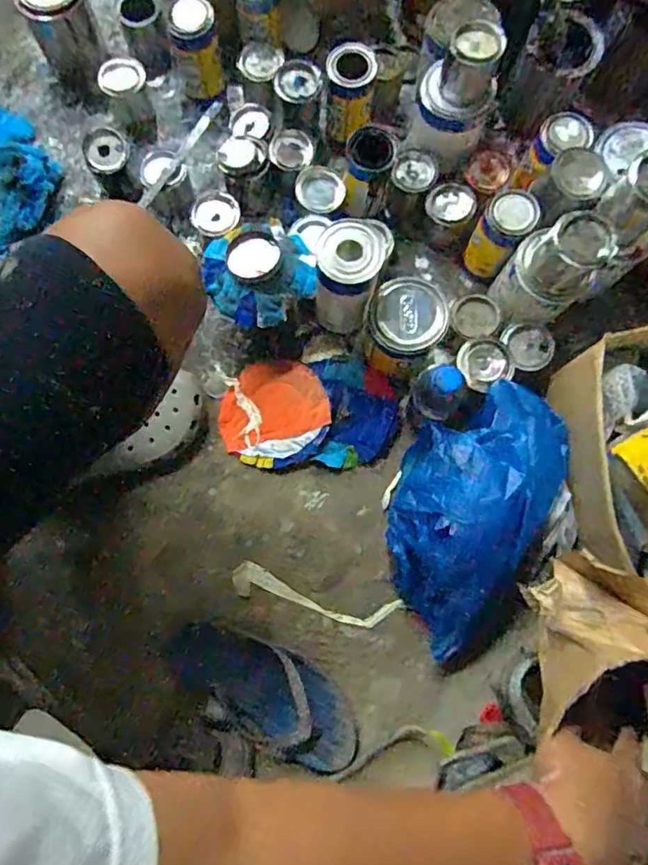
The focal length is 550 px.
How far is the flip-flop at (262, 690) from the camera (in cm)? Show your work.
Edge pixels: (186, 625), (351, 763)
Real size: about 29.5 cm
Apparent size = sqrt((351 - 186)^2 + (763 - 625)^2) = 215 px
Distance from the camera = focal length * real size / apparent size = 550 * 29.5 / 215 = 75.5 cm
